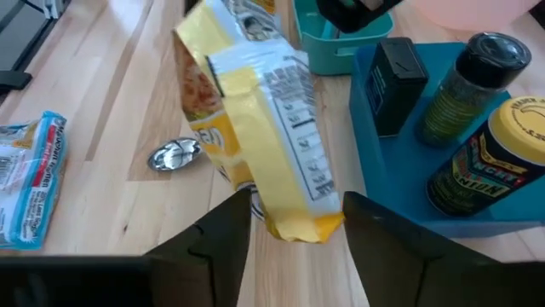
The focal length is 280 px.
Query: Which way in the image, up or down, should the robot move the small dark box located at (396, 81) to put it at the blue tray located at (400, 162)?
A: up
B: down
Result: B
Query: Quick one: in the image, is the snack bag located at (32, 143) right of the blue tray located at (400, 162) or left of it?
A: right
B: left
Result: B
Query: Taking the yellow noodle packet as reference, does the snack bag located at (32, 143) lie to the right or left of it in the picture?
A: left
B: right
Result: A
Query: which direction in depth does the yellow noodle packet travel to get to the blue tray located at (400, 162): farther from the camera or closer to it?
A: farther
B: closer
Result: A
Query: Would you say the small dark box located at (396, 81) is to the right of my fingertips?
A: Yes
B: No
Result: A
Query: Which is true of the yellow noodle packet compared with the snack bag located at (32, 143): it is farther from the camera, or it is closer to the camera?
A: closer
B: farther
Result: A
